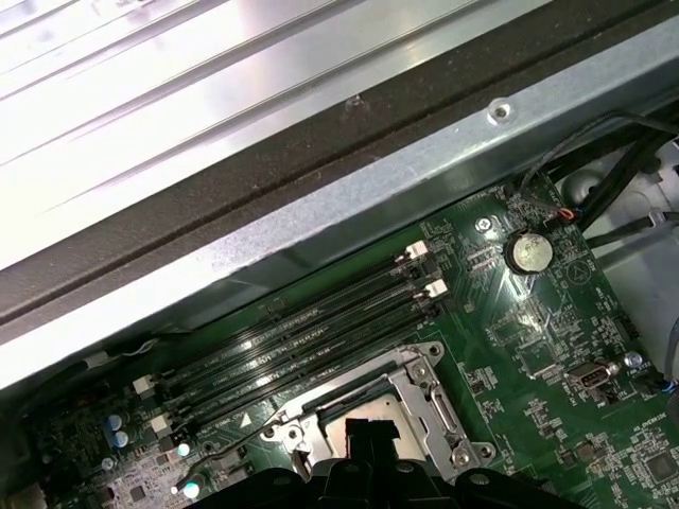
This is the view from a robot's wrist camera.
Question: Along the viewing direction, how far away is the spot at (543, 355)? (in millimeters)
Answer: 212 mm

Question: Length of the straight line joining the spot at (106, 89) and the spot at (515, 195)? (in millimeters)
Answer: 247 mm

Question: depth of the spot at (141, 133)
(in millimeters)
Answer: 251 mm

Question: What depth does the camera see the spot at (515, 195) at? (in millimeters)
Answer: 220 mm

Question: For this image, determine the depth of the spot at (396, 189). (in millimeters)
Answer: 72 mm

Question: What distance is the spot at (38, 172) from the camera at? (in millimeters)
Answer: 250 mm

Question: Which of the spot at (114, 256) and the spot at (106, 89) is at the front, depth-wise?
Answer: the spot at (114, 256)

